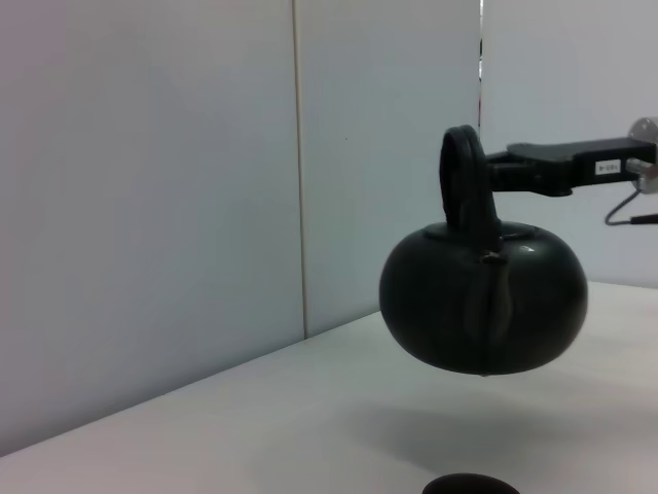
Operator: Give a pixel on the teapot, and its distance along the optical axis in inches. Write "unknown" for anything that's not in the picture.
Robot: <483, 298>, 13.3 inches
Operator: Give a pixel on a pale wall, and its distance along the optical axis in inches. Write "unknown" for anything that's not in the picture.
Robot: <155, 206>, 20.0 inches
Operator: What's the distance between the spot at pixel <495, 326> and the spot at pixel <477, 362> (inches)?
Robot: about 1.0 inches
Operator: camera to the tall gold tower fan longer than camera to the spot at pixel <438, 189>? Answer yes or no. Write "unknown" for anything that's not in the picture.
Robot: unknown
